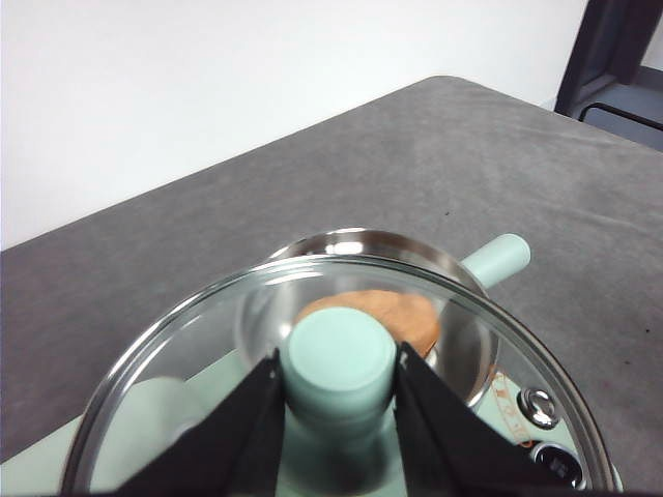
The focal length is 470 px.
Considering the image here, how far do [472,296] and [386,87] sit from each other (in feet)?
2.383

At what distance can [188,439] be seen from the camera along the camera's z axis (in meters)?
0.080

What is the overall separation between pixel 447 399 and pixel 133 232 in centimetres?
52.8

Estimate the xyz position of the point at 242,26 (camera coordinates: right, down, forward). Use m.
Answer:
(-0.120, -0.279, 0.592)

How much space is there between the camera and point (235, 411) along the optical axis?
0.289ft

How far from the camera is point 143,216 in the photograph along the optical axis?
57.0 centimetres

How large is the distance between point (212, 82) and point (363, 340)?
0.562m

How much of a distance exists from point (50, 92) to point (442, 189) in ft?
1.526

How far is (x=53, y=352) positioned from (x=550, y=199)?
0.591 meters

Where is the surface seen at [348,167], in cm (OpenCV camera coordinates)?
(1.3, -11.7, 66.8)

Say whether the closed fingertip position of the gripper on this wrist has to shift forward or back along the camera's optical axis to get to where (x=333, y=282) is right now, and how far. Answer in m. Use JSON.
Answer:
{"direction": "forward", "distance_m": 0.080}

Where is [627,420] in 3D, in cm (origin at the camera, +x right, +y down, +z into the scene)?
(23.8, 14.2, 39.0)

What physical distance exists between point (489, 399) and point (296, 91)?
0.615m

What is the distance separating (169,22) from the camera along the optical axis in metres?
0.528

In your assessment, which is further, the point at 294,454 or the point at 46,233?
the point at 46,233

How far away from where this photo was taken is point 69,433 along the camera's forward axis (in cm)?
28.0

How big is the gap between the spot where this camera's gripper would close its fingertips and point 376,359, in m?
0.012

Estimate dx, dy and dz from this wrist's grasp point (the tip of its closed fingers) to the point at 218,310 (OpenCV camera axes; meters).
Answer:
(-0.049, -0.005, 0.065)

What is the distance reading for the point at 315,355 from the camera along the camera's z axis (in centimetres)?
11.6

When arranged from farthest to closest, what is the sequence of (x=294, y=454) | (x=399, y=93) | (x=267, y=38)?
(x=399, y=93) > (x=267, y=38) > (x=294, y=454)

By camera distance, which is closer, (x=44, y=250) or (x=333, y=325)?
(x=333, y=325)

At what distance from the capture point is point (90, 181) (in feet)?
1.823

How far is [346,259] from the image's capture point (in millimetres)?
200

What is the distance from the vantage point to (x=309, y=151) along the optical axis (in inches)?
27.36

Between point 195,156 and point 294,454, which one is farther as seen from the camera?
point 195,156

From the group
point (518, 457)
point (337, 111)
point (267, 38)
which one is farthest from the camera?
point (337, 111)

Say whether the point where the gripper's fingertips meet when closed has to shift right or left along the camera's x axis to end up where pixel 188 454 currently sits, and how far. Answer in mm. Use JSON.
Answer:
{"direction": "left", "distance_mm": 25}
